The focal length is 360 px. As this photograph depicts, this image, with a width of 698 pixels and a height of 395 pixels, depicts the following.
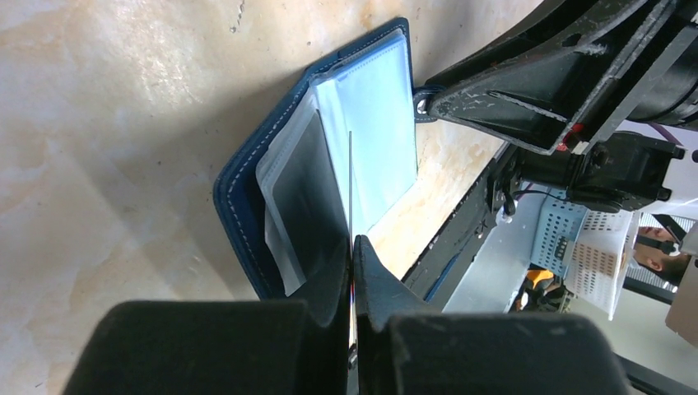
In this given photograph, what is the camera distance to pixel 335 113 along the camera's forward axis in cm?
15.8

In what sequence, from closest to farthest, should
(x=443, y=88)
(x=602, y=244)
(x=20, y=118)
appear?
(x=20, y=118) < (x=443, y=88) < (x=602, y=244)

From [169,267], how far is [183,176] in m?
0.03

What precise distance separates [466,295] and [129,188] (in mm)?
461

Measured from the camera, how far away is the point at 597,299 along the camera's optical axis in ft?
2.63

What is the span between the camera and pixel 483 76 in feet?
0.65

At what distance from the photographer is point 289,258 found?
4.75 inches

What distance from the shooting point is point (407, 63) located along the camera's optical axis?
0.632ft

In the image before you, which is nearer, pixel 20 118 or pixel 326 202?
pixel 20 118

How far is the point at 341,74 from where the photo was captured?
0.509 ft

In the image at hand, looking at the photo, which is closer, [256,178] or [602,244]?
[256,178]

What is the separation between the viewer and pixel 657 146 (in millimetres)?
368

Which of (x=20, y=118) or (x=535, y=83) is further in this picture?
(x=535, y=83)

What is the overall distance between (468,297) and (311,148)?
44.1cm

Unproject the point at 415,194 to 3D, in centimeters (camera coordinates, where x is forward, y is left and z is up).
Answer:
(27.5, -4.7, 0.2)

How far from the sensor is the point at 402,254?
0.954 feet

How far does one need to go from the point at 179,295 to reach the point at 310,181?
0.222ft

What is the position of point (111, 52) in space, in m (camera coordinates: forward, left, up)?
(0.096, 0.066, 0.040)

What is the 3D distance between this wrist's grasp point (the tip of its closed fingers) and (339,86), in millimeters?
69

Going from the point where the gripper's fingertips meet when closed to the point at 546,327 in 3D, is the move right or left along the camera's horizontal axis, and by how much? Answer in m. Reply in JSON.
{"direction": "right", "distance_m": 0.018}

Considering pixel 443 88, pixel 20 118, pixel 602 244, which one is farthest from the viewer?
pixel 602 244

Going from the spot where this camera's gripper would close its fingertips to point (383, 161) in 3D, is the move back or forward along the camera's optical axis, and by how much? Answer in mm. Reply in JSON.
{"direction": "forward", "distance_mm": 52}

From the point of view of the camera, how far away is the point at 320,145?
0.474 ft

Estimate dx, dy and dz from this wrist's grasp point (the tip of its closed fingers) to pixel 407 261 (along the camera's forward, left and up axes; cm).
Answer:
(15.2, -4.4, -3.5)

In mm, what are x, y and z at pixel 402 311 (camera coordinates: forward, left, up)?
(75, -10, -24)

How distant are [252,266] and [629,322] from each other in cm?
457.2

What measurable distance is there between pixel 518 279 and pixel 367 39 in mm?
828
